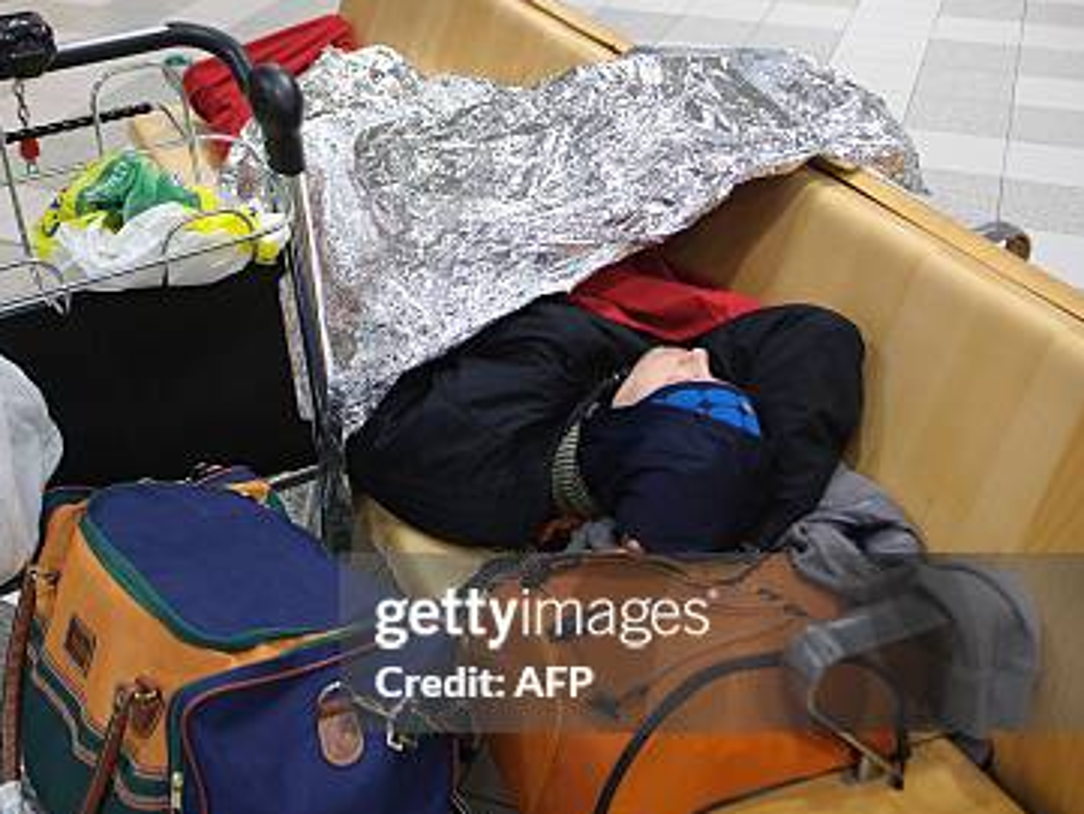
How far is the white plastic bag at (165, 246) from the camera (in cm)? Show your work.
Opposite edges: (49, 252), (287, 240)
Physical size ≈ 32.3 cm
Size in the image = sqrt((287 - 49)^2 + (252 - 240)^2) = 238 px
Focal length ≈ 1350 px
Distance = focal length * physical size / size in the image = 1350 * 32.3 / 238 = 183.2 cm
